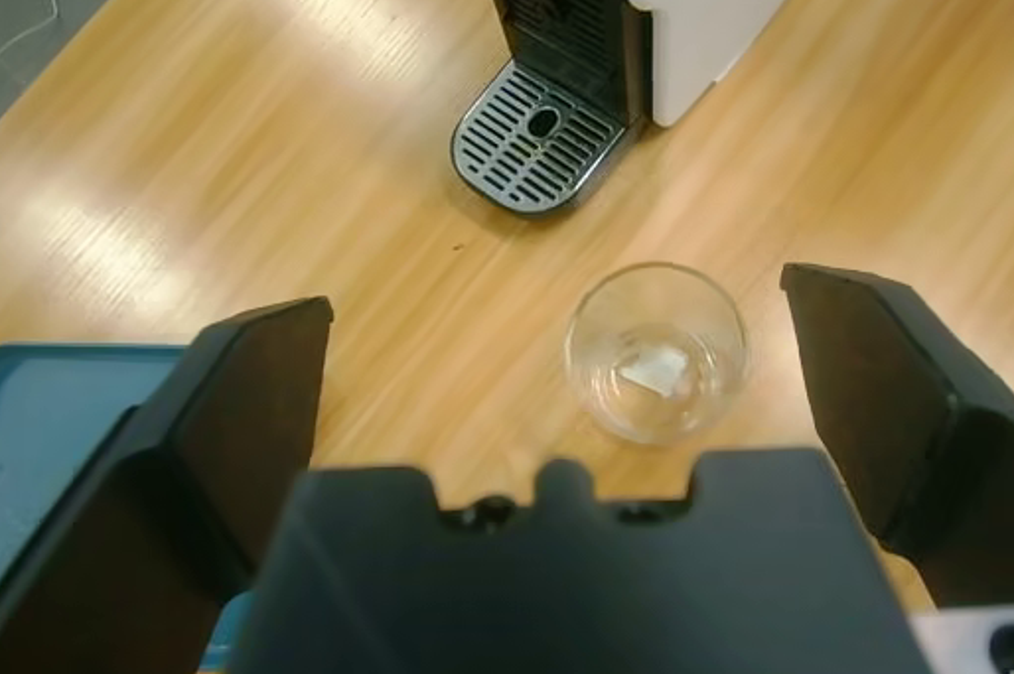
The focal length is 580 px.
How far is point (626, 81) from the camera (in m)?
0.281
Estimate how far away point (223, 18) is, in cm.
41.3
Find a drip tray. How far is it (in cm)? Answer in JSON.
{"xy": [531, 144], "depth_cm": 32.3}
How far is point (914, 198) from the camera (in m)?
0.309
